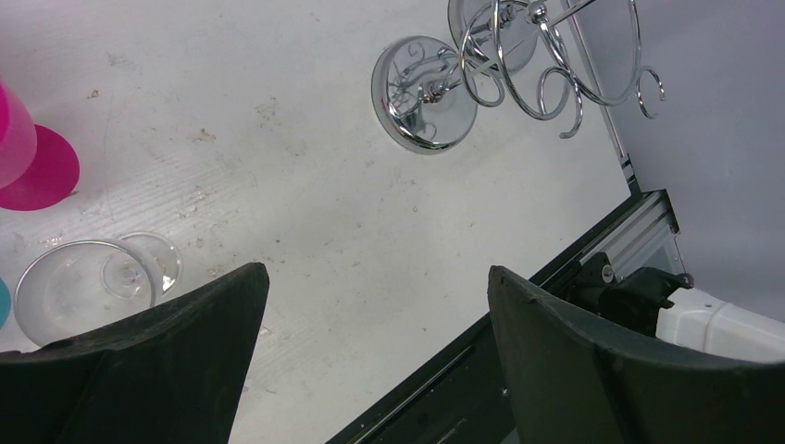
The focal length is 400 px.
> Need the left-right offset of the pink cup at (25, 152) wrt the fingertips. Roughly is fine.
Something like 215 millimeters to the left.
> In the direction the gripper is pointing, how far off is the pink cup at (25, 152)? Roughly is fine.
It's 101 millimeters.
